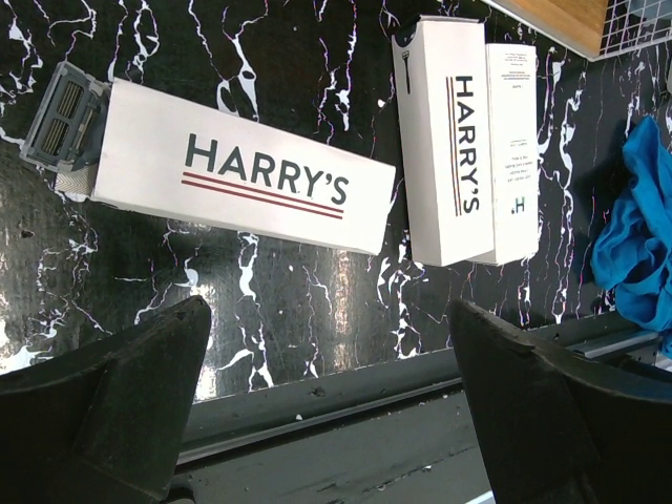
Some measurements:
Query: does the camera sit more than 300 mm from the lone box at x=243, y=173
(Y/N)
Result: N
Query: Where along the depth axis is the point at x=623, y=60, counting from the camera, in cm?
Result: 43.7 cm
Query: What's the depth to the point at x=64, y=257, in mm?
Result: 207 mm
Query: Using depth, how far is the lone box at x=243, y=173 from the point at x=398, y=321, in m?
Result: 0.178 m
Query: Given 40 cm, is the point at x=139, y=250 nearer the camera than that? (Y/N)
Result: Y
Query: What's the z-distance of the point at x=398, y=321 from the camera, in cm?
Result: 32.6 cm
